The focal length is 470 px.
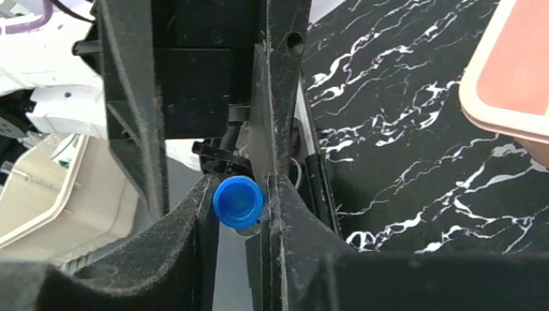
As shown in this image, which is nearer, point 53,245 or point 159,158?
point 159,158

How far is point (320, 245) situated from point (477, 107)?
0.252 meters

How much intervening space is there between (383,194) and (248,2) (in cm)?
33.5

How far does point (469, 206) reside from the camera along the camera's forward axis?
0.431 meters

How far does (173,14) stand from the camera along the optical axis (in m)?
0.203

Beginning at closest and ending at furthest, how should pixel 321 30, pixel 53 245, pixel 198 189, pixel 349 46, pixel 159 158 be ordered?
1. pixel 198 189
2. pixel 159 158
3. pixel 349 46
4. pixel 321 30
5. pixel 53 245

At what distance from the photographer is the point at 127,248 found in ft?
0.285

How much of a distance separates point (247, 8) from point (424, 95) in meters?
0.357

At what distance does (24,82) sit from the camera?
1.418 ft

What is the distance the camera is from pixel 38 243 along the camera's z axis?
76.5 cm

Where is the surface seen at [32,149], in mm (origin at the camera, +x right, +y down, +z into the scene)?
(-456, -11, 867)

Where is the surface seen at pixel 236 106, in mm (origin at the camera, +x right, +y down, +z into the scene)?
(-20, -25, 237)

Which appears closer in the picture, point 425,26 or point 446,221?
point 446,221

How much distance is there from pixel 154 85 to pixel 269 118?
1.88 inches

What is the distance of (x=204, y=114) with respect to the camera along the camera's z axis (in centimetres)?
23.5

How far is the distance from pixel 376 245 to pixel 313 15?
1.343ft

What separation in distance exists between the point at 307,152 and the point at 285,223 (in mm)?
499

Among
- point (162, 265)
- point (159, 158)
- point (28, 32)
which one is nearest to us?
point (162, 265)

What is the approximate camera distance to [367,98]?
0.574m

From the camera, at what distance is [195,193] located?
127 mm

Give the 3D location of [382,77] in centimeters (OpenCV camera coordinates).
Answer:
(13.3, -9.7, 57.3)

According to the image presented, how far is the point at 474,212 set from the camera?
1.394ft

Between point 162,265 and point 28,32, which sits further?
point 28,32
